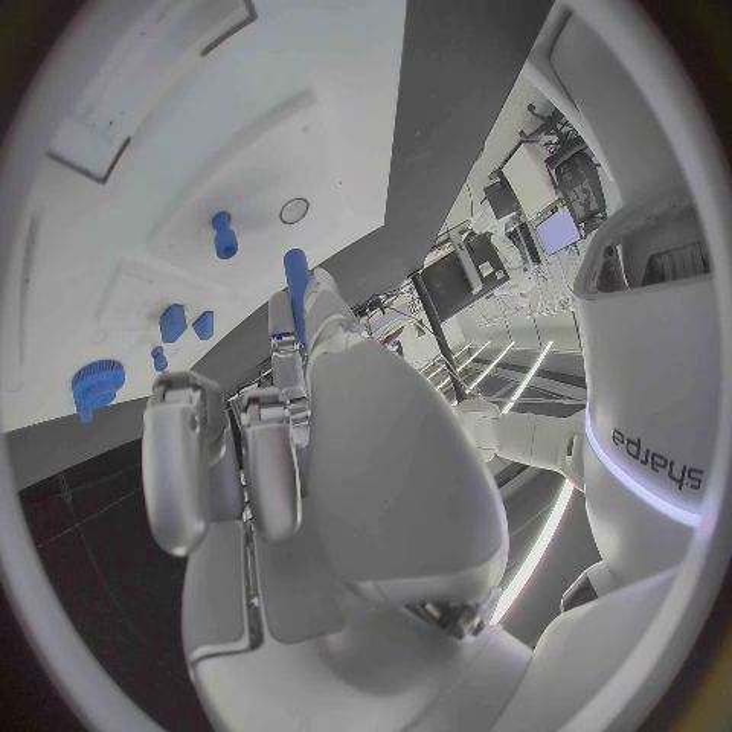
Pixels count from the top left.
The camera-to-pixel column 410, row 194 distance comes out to 20 centimetres.
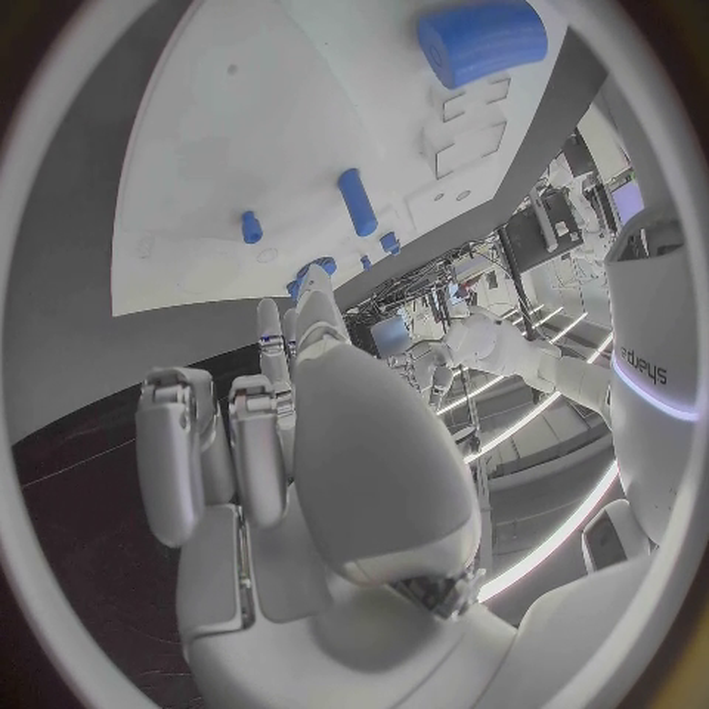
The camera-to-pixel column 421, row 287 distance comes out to 78 centimetres.
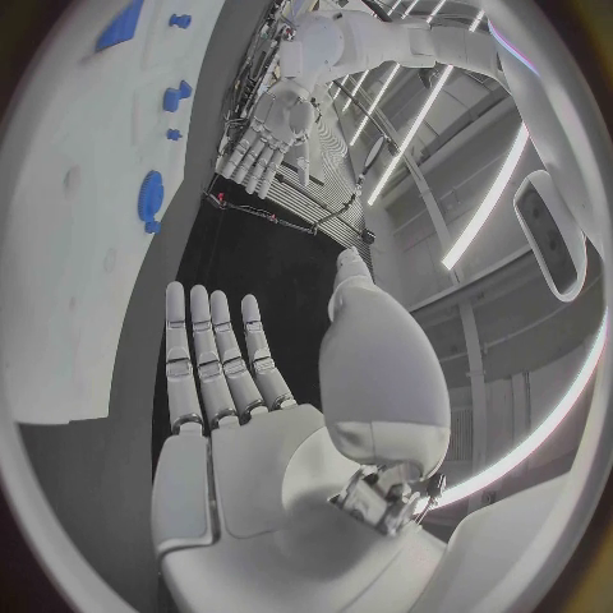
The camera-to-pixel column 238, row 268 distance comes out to 108 centimetres.
